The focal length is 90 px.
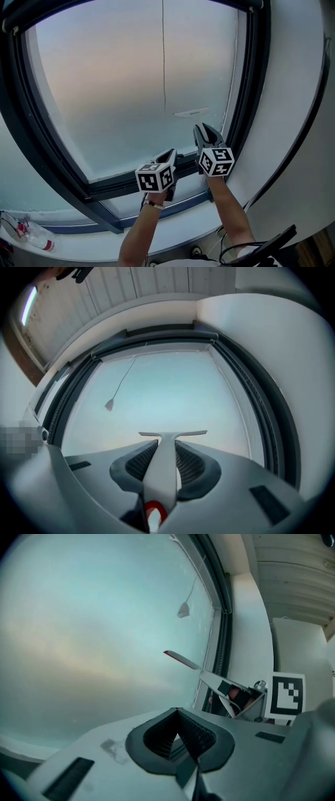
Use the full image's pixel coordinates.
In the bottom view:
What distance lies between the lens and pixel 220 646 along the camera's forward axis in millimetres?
415

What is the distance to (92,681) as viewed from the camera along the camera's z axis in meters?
0.121

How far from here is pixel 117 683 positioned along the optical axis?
0.504 ft

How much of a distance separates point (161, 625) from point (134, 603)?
8.0 cm

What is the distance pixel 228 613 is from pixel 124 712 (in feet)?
2.340

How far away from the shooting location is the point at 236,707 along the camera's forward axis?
0.110 meters

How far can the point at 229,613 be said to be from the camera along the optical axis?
0.446 m

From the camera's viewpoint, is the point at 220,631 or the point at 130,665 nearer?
the point at 130,665

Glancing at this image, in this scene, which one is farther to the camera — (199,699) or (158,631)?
(199,699)

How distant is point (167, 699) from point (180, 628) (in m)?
0.223

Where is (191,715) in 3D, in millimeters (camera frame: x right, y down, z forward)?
(25, 50, 85)

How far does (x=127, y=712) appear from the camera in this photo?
0.172 meters

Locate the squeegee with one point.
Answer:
(188, 661)

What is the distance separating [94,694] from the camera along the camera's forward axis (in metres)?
0.124

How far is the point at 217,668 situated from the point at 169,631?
30.8cm

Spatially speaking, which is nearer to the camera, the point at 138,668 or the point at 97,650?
the point at 97,650

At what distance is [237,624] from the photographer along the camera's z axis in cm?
45.0

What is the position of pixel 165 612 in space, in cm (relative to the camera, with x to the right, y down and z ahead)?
(-0.9, -14.1, 20.8)
